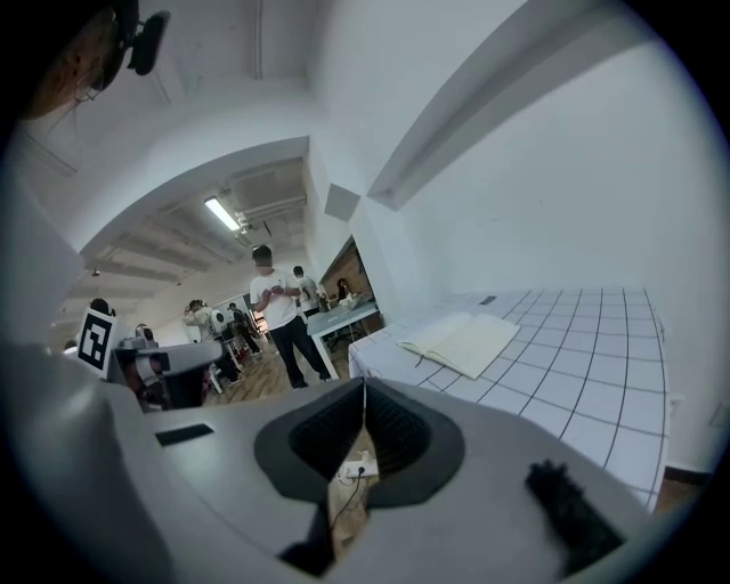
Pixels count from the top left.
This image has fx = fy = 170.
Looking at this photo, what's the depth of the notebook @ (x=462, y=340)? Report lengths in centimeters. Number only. 39.7
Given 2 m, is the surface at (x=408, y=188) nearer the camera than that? Yes.
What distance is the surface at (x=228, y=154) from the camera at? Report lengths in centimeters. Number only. 84.2
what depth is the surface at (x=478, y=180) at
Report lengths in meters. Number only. 0.520
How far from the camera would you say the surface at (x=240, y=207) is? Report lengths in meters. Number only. 2.784
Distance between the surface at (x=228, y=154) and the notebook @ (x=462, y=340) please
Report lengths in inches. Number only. 68.2
